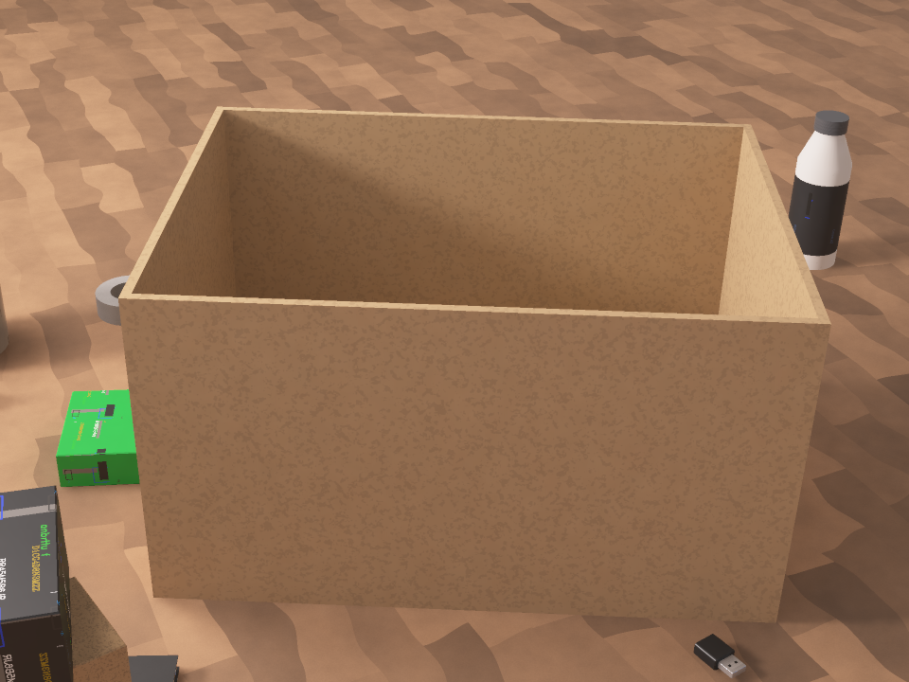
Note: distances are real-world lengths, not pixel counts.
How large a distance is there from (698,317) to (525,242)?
0.322 metres

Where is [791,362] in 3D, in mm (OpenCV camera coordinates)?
(191, 12, 778)

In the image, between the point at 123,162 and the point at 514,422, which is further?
the point at 123,162

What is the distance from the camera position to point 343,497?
0.838 metres

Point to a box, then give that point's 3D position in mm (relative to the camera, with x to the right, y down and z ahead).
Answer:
(98, 440), at (-256, 72, 985)

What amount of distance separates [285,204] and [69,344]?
0.240 metres

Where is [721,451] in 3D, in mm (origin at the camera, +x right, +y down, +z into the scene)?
(158, 65, 811)

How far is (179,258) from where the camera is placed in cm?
89.6

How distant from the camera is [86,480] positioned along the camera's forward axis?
3.222 ft

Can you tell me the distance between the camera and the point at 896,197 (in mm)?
1449

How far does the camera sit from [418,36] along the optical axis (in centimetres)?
187.8

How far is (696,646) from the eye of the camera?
2.772ft

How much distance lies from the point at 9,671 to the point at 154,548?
22.5cm

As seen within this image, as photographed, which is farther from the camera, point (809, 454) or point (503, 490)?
point (809, 454)

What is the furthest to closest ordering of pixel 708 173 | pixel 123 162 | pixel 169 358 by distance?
pixel 123 162, pixel 708 173, pixel 169 358

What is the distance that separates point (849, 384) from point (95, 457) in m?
0.601

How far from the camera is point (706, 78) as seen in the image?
1757mm

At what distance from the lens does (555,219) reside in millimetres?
1061

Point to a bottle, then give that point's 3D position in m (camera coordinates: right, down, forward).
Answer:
[821, 189], at (0.337, -0.139, 1.260)
